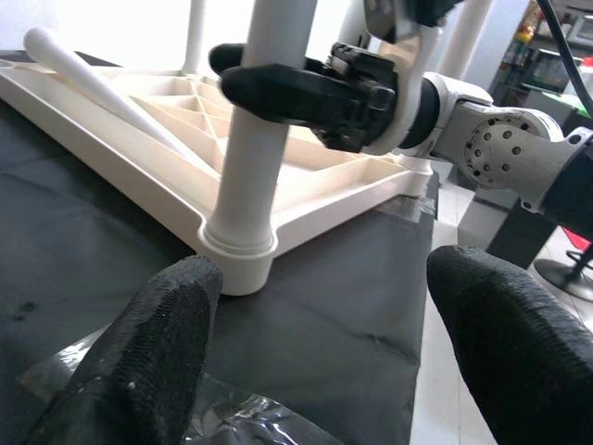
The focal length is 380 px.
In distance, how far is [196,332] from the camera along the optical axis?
8.0 cm

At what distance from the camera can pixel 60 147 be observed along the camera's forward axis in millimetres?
377

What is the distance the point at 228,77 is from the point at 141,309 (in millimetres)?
147

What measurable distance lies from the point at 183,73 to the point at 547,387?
27.03 inches

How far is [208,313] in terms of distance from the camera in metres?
0.09

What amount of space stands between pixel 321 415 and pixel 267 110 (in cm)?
15.9

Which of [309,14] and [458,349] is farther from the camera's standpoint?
[309,14]

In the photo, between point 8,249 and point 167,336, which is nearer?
point 167,336

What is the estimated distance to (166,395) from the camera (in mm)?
63

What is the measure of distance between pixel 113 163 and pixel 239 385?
0.22 meters

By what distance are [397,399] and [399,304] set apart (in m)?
0.09

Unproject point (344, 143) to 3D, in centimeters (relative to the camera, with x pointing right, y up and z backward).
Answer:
(2.8, 5.0, -24.0)

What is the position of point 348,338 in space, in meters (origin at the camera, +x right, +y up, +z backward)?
(0.032, -0.077, -0.249)

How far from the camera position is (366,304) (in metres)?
0.28

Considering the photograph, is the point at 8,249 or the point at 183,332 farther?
the point at 8,249

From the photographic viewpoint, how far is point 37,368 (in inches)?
6.96

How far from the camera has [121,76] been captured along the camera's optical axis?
0.56 m

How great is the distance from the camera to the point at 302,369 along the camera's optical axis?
217 mm

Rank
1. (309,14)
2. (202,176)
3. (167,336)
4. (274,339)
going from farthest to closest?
1. (202,176)
2. (274,339)
3. (309,14)
4. (167,336)

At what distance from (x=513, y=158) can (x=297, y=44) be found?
6.55 inches

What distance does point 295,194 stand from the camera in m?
0.38

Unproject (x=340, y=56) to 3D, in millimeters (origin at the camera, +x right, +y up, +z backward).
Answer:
(25, 102, -231)

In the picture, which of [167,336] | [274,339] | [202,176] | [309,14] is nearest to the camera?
[167,336]
